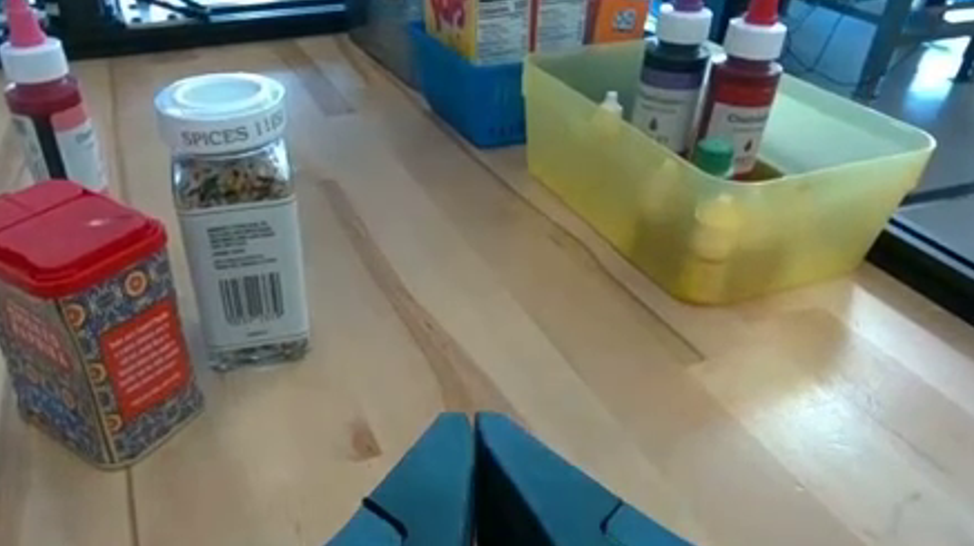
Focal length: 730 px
Input: Answer right or left: where is the red-lidded paprika tin at <61, 252> relative to the spice jar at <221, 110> in the photo?
Output: left
Input: Can you confirm whether the spice jar is wider than 69 mm? Answer yes or no.
Output: no
Input: The yellow tray at <729, 241> is the target. Which way does the red-lidded paprika tin at <61, 252> have to move in the image to reach it, right or left?
Output: right
Input: To get the spice jar onto the yellow tray at <729, 241>, is the required image direction down or up?
Output: down
Input: With respect to the image's vertical axis, is the spice jar displaced down or up from the red-lidded paprika tin at <61, 252>?
Output: up
